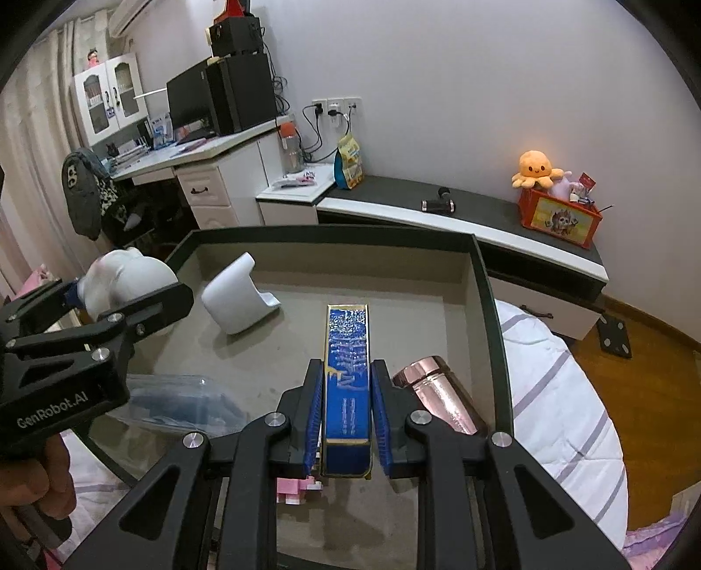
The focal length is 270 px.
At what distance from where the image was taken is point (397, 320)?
21.8 cm

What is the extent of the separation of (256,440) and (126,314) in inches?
3.13

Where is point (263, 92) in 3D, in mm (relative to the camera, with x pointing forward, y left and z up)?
(920, 374, 950)

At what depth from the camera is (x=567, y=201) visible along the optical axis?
67.4 cm

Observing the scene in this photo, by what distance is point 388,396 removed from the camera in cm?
9.1

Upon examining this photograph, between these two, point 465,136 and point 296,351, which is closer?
point 296,351

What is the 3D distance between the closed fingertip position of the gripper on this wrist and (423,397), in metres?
0.041

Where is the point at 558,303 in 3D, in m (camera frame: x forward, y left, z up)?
(0.773, -0.793, -0.011)

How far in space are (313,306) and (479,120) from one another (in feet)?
3.513

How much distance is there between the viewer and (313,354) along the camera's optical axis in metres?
0.203

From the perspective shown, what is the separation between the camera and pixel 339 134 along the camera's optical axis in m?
1.091

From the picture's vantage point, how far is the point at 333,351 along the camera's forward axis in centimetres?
11.4

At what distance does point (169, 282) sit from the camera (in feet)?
0.398

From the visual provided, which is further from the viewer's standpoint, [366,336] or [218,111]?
[218,111]

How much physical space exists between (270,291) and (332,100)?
115.7cm

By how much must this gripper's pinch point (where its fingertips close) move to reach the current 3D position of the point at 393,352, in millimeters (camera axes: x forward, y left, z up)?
(69, -35, -2)

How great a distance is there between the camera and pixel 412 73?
767 mm

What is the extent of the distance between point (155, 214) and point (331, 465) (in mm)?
1863

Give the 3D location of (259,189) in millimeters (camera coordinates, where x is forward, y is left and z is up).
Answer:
(1098, 385, 498)

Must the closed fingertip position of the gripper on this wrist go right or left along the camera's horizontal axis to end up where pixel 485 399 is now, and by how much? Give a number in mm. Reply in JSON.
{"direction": "right", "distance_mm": 81}

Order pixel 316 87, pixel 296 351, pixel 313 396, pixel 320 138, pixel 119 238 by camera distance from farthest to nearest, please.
pixel 119 238 → pixel 320 138 → pixel 316 87 → pixel 296 351 → pixel 313 396

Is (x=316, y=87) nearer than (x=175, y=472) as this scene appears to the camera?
No

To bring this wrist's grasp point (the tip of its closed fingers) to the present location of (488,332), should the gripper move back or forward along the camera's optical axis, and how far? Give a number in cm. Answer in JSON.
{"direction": "forward", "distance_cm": 2.1}

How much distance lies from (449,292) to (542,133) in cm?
105.3

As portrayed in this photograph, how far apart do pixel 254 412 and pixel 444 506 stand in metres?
0.157

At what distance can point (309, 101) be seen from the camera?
3.365ft

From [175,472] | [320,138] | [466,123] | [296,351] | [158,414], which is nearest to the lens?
[175,472]
